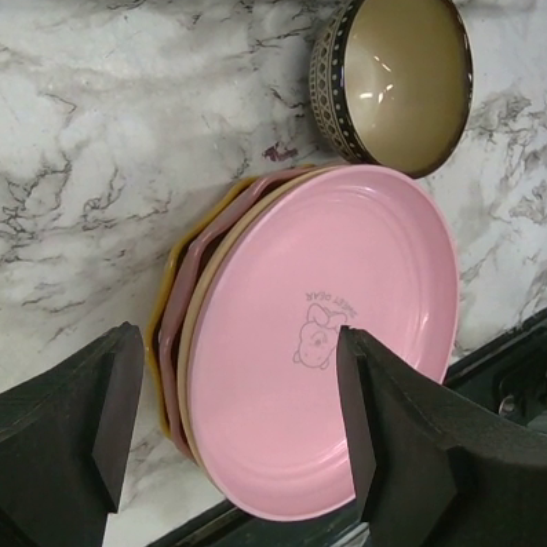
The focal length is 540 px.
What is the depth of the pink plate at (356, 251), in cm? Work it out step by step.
Real size: about 19.2 cm
Edges: (212, 479), (427, 194)
Size in the image = sqrt((427 - 212)^2 + (479 - 194)^2) = 357 px
Depth = focal length * real size / size in the image = 540 * 19.2 / 357 = 29.0 cm
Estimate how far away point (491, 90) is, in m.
0.446
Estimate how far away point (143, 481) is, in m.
0.312
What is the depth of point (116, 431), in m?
0.123
